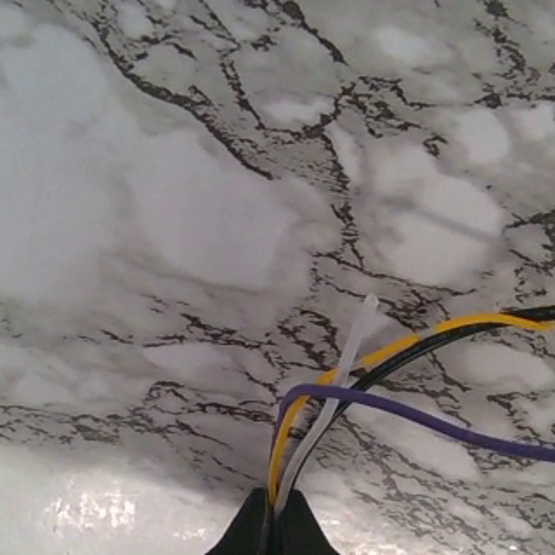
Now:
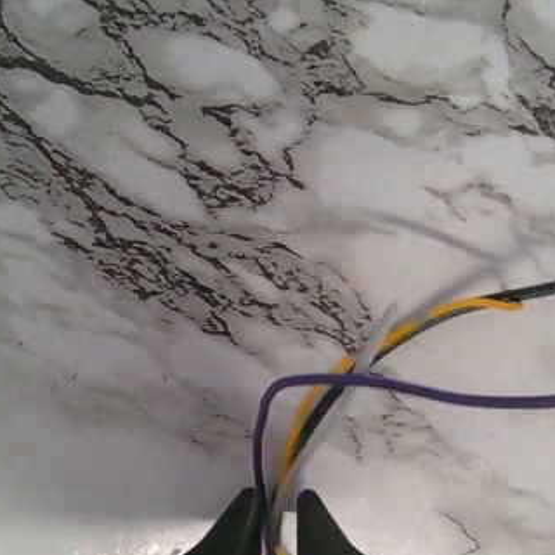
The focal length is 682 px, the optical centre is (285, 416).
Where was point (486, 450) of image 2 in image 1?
out of view
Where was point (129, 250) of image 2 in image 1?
[411, 500]
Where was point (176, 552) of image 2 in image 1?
on the gripper
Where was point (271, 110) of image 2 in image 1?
[546, 393]
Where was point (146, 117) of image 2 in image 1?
[439, 403]
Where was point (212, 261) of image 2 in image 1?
[479, 506]
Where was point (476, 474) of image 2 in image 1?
out of view
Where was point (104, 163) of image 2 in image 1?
[400, 438]
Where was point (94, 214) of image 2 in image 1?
[387, 475]
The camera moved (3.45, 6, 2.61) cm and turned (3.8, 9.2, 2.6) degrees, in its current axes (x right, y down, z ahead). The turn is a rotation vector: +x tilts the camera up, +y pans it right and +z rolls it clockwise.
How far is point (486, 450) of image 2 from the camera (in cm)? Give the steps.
Same point in image 1: out of view, so can't triangulate
Depth ≈ 16.1 cm
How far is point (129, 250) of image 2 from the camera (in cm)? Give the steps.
Same point in image 1: (411, 500)
Lens distortion: small
With the camera's turn undone = (411, 500) rotated by (-3.8, -9.2, -2.6) degrees = (305, 541)
Shift in y = 541 - 250 = 291 px
Pixels from centre = 541 - 416 = 125 px
Depth = (focal length × move down - pixels from centre × move ahead) / shift = (682 × 6 - 125 × 2.61) / 291 = (4092 - 326.25) / 291 = 3765.75 / 291 = 12.9 cm
